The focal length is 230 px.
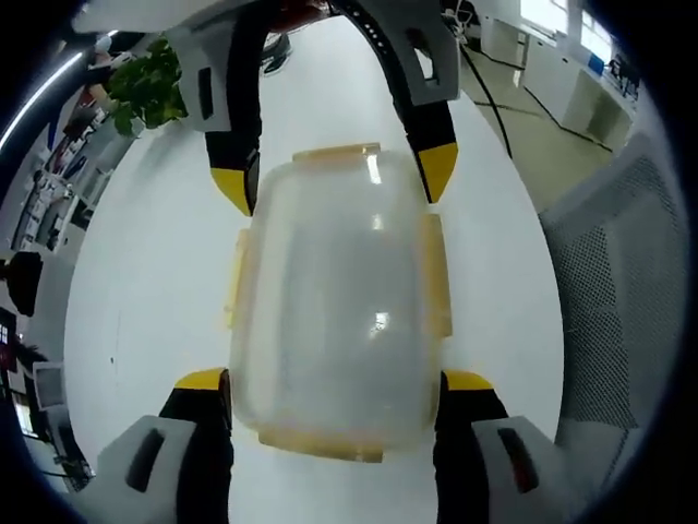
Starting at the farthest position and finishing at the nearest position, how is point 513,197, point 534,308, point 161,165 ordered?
point 161,165 > point 513,197 > point 534,308

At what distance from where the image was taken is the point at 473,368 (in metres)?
0.137

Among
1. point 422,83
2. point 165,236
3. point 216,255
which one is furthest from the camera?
point 165,236

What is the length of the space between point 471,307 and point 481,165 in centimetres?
14.9

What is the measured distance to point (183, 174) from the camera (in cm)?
31.5

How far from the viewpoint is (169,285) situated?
0.753 feet

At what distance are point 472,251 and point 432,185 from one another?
88 mm

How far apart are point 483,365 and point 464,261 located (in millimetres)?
82

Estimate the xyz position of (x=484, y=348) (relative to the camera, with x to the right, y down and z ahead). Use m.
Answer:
(0.102, 0.062, 0.140)

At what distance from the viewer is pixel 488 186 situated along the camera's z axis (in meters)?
0.184

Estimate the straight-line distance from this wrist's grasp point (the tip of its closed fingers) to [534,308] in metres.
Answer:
0.157

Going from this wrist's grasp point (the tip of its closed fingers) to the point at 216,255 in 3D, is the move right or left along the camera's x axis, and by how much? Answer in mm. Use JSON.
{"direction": "left", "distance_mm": 138}

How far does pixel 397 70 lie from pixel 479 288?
0.155 m

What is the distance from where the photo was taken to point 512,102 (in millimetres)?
1251

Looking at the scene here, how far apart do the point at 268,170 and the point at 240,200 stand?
0.155m

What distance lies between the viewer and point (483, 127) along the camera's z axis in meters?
0.214

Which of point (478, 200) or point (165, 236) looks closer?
point (478, 200)

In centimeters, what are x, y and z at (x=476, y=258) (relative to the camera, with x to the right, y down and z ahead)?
(10.4, -0.6, 16.5)

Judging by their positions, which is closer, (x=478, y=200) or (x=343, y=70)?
(x=478, y=200)

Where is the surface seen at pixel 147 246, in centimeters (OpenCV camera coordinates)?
(-32.5, -3.1, 27.5)

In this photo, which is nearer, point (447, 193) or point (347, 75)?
point (447, 193)

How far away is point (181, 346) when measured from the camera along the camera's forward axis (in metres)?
0.196

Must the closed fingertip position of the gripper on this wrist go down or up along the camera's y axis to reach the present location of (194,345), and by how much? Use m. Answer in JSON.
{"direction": "down", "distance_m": 0.033}

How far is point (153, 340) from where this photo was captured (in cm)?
20.9

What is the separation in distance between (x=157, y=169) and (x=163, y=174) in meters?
0.066

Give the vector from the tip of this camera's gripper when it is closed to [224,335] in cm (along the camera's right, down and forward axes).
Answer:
(-11.2, 1.6, 6.5)

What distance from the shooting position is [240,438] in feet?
0.494
